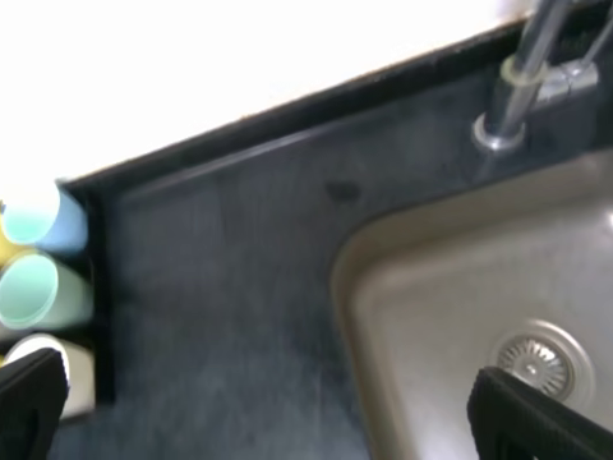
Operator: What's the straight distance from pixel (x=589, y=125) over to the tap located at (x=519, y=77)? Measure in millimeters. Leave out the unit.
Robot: 132
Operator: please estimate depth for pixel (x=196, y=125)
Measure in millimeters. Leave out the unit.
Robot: 465
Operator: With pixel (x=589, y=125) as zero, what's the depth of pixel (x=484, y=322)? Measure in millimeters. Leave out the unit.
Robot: 114
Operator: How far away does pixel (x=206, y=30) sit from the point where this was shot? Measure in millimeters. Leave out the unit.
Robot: 368
